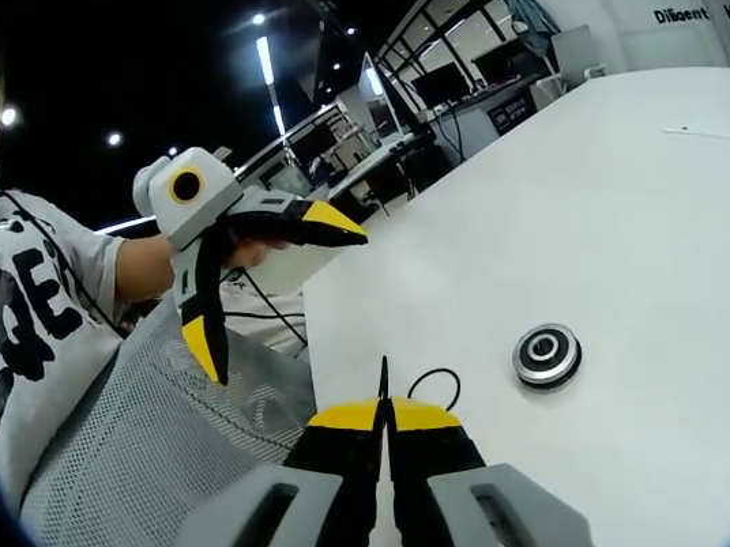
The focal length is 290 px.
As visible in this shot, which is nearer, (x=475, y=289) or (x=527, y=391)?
(x=527, y=391)

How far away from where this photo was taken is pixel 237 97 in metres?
3.103

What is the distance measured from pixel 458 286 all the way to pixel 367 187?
2.895m

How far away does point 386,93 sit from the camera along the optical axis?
61.8 centimetres

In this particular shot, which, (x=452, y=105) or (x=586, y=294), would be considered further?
(x=452, y=105)

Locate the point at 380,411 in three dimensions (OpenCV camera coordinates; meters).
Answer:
(0.005, 0.049, 0.094)

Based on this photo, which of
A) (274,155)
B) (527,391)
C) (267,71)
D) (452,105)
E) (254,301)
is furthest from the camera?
(274,155)

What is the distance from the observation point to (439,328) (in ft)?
0.816

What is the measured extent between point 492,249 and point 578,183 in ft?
0.487

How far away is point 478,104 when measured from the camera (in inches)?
64.41

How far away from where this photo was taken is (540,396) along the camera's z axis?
13.8cm

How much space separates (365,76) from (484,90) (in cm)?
197.8

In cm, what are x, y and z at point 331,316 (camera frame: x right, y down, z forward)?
(-4.7, 6.1, 40.4)

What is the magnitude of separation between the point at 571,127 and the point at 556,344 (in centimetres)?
51.5

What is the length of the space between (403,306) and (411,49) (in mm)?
4635

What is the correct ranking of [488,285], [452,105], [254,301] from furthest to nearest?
1. [452,105]
2. [254,301]
3. [488,285]

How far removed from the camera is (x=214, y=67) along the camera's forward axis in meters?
2.306

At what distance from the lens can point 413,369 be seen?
0.228 m

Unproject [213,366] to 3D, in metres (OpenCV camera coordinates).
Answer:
(-0.087, 0.054, 0.144)

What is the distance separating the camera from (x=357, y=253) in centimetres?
55.7

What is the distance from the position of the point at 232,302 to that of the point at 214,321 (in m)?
0.767

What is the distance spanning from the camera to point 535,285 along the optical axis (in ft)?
0.686

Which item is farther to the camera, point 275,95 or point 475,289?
point 275,95
